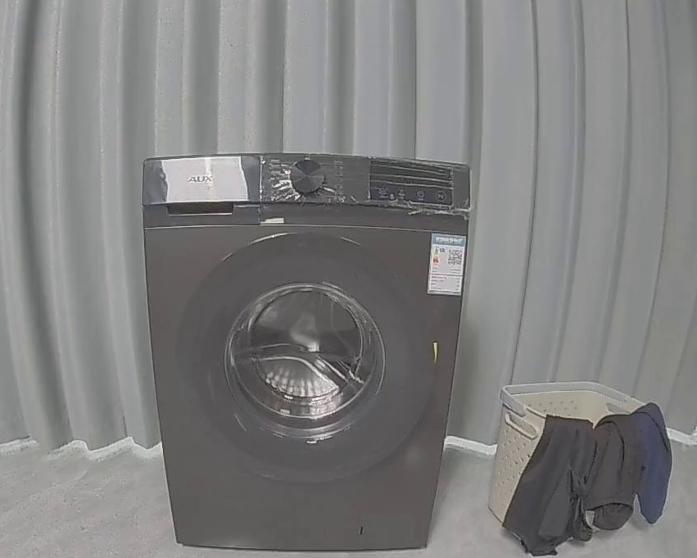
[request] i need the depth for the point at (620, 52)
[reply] 138.9 centimetres
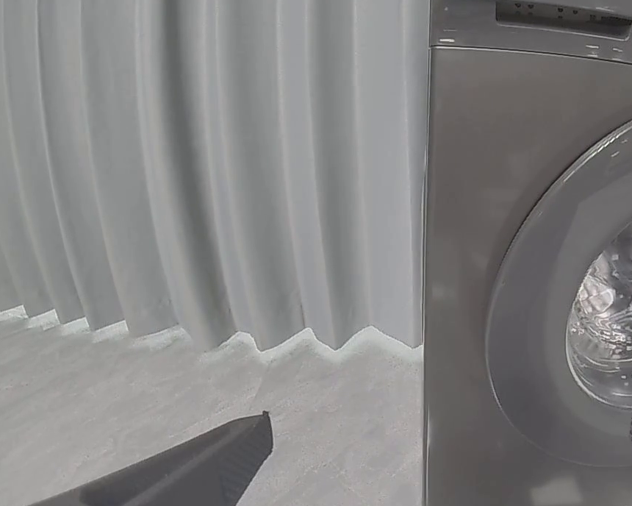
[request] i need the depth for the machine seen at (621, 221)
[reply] 26.8 centimetres
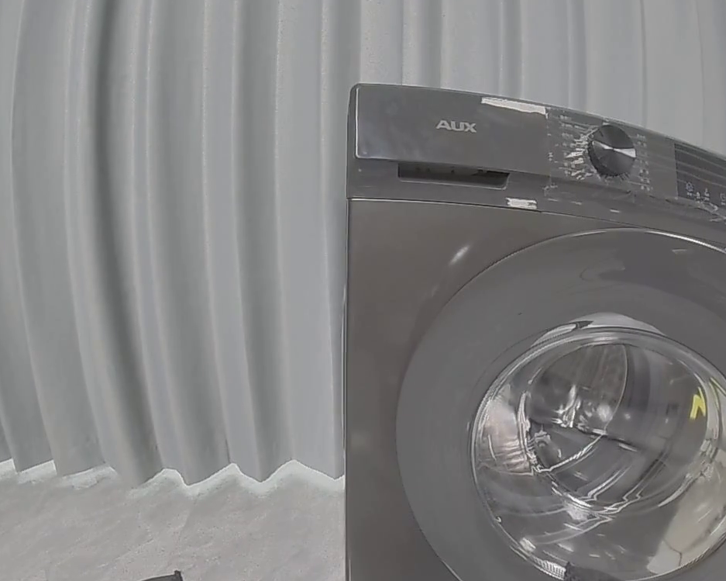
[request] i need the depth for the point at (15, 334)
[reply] 92.1 centimetres
